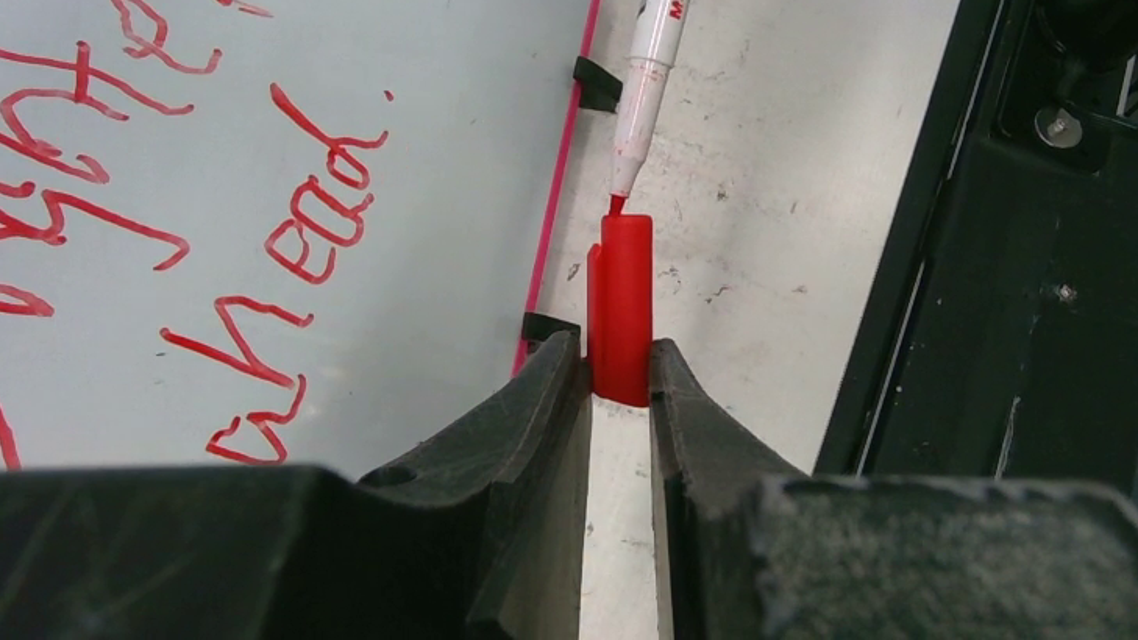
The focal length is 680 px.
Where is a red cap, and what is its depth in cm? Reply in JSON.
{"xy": [622, 256], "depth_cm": 13.5}
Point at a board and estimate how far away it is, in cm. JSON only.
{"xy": [277, 86], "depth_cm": 23.9}
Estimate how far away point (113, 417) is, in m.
0.20
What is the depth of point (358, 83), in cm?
26.4
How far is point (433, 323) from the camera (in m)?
0.29
